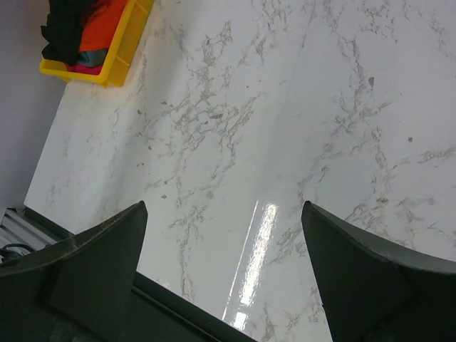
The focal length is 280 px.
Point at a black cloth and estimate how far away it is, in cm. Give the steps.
Pixel: (62, 31)
Edges: (46, 22), (81, 32)
Span in the image = √((81 - 46)² + (32 - 22)²) = 36 px
Physical span ≈ 6.7 cm
Depth = focal length × physical span / span in the image = 280 × 6.7 / 36 = 52.1 cm
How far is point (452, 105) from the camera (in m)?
0.330
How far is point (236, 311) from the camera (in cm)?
39.5
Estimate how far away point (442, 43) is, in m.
0.348
